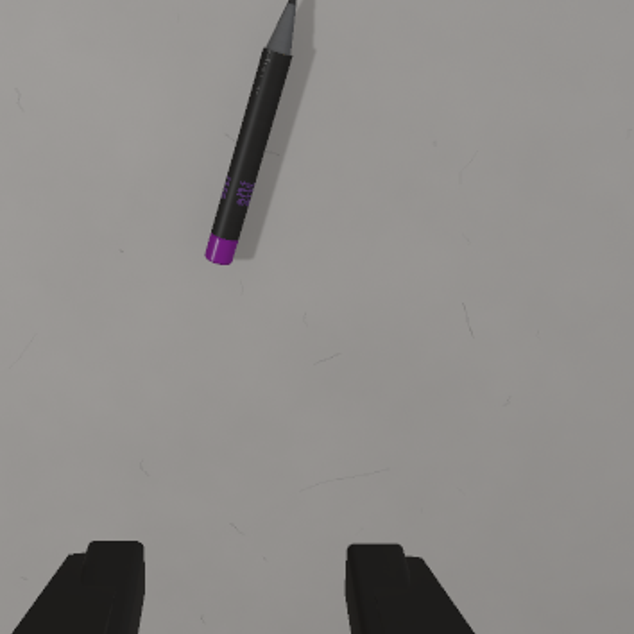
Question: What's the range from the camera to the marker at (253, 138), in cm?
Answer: About 38.8 centimeters from the camera.

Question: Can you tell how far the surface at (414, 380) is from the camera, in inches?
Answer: Its depth is about 17.4 inches.

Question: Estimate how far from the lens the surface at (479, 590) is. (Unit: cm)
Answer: Its depth is about 48.0 centimeters.

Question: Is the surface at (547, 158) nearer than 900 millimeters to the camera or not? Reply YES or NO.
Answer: YES

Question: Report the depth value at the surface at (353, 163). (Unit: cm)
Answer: Close to 40.6 centimeters.

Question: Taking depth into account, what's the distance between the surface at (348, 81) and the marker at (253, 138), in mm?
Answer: Approximately 48 millimeters.

